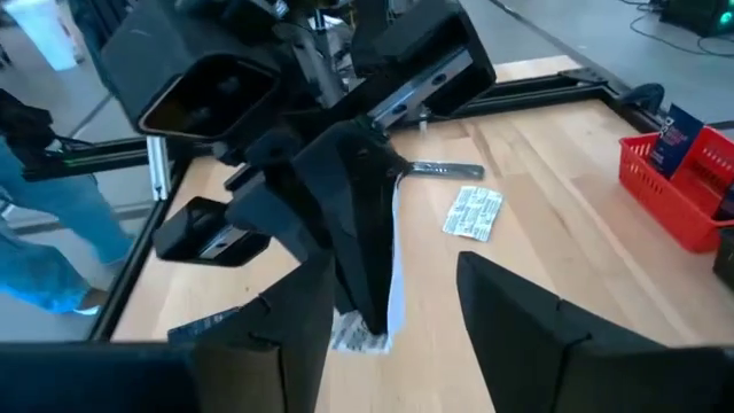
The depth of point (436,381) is 0.322 m.
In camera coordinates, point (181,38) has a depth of 0.116 m.
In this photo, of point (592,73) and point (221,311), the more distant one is point (592,73).
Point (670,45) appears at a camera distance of 2.589 m.
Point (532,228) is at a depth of 0.438 m.
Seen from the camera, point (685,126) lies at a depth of 0.401 m.
